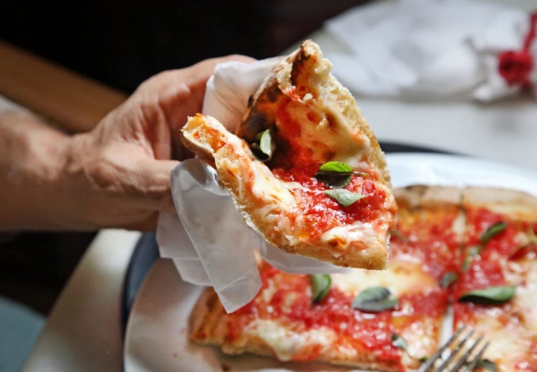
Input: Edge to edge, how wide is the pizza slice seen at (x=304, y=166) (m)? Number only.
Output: 0.095
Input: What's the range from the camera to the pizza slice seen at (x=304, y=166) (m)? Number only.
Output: 0.586
